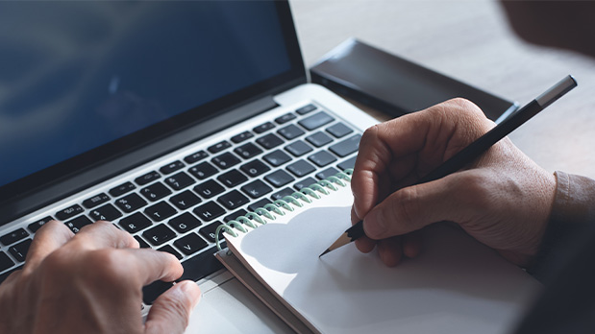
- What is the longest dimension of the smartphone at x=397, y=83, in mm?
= 148
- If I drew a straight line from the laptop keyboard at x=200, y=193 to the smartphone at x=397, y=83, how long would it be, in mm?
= 183
